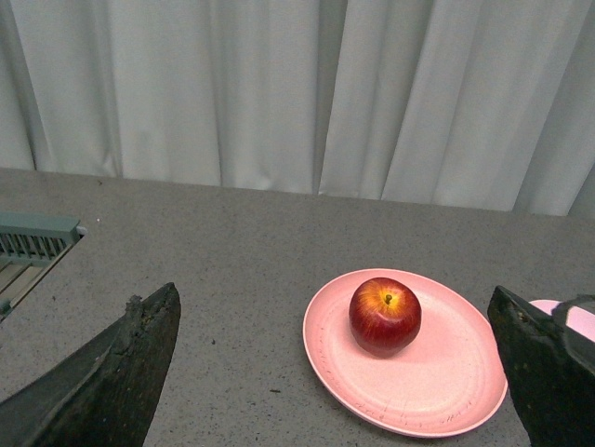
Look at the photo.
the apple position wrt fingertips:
right 0.084 meters, down 0.204 meters, forward 0.220 meters
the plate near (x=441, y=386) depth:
0.395 meters
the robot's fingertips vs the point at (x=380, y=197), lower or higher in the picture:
lower
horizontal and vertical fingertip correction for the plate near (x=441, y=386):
right 0.145 meters, down 0.277 meters
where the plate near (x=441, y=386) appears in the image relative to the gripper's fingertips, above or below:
below
